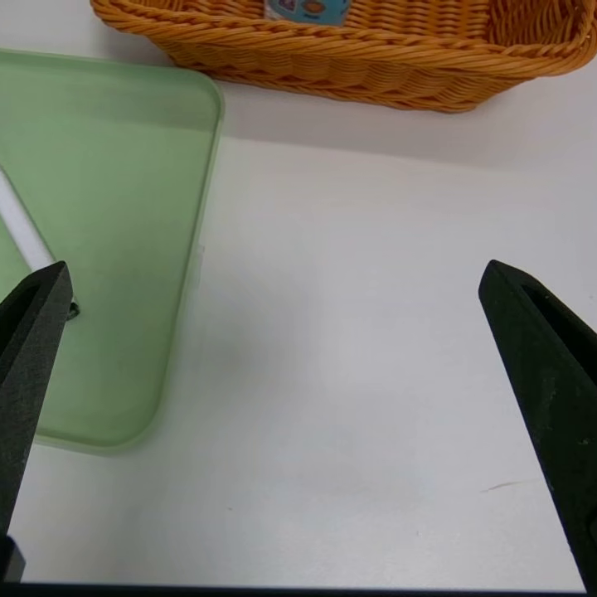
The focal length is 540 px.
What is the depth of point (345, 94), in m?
0.378
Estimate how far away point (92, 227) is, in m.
0.364
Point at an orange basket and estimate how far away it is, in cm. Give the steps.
Pixel: (424, 55)
Opposite edges: (169, 55), (594, 55)
Size in pixels = 594 - 169 = 425 px
True size: about 25.5 cm
Distance from the camera = focal length * true size / size in pixels = 540 * 25.5 / 425 = 32.4 cm
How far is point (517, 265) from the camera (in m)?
0.344
